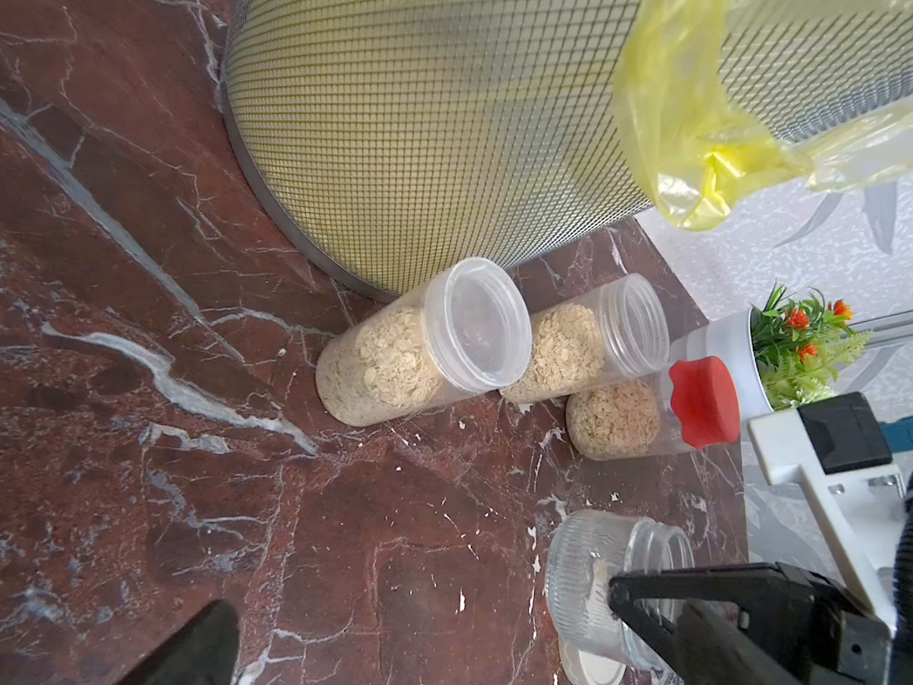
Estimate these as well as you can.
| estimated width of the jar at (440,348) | 5 cm |
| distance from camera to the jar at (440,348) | 18 cm |
